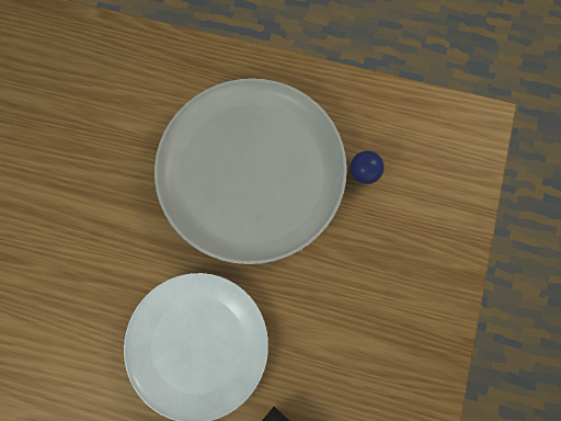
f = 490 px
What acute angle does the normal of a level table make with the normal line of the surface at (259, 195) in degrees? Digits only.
0
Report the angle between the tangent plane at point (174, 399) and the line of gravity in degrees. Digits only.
66
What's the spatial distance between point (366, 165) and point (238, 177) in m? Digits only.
0.15
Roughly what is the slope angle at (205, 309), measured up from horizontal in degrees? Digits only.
0
